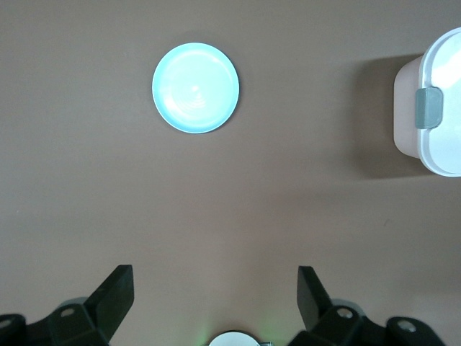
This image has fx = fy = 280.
- I need the width of the light blue plate near (196, 79).
A) 51cm
B) 18cm
C) 31cm
- B
- what depth is the light blue plate near (196, 79) at
A) 60cm
B) 112cm
- A
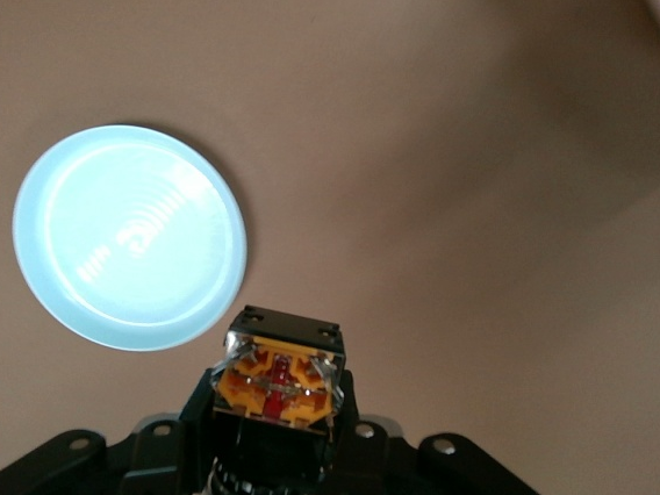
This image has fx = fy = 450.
- what depth is the light blue plate near (130, 231) at
A) 15cm
B) 37cm
C) 23cm
- B
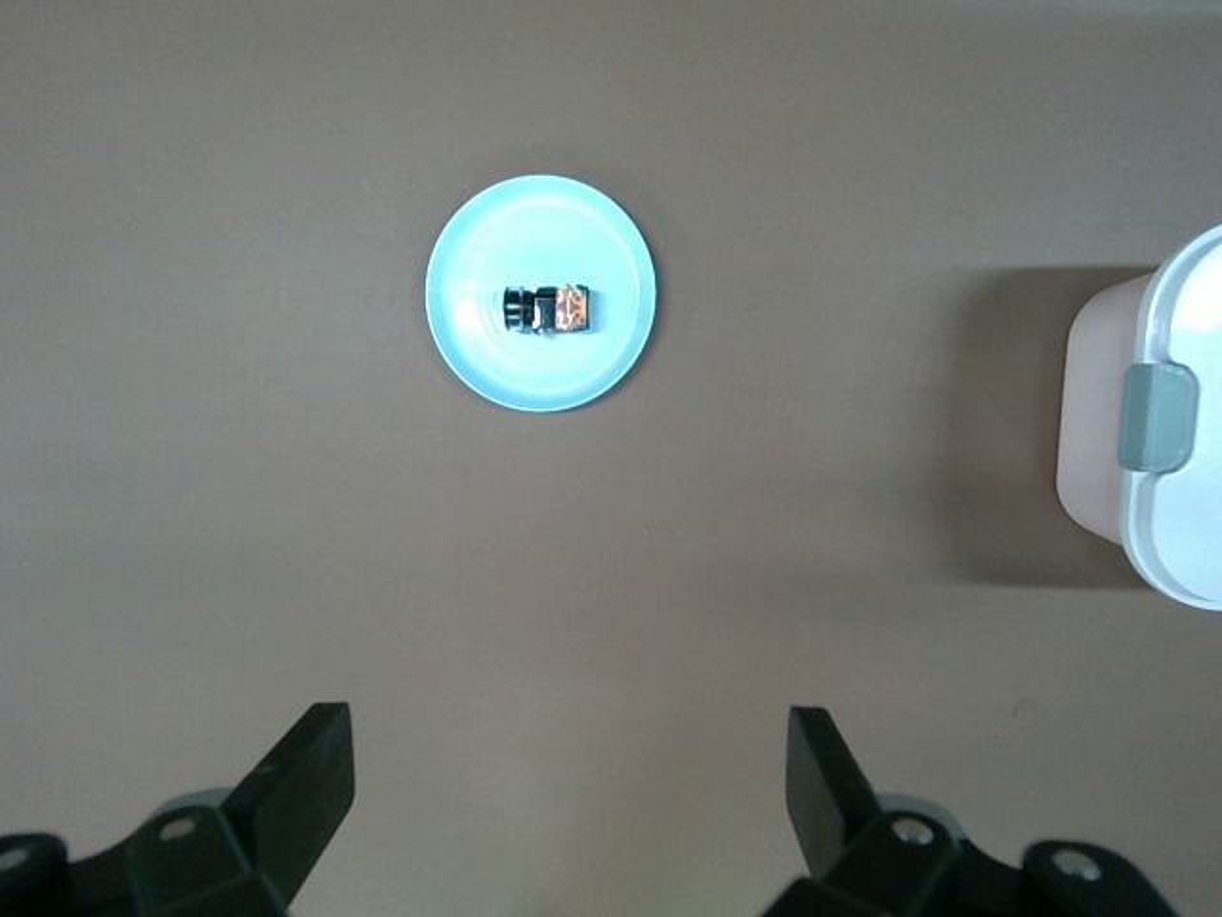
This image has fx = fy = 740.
- what depth is the light blue plate near (537, 230) at
A) 32cm
B) 59cm
- B
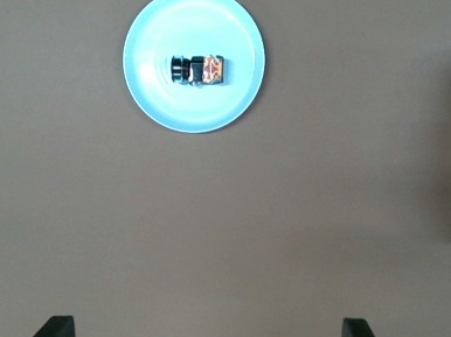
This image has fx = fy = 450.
- what depth is the light blue plate near (188, 21) at
A) 59cm
B) 86cm
- A
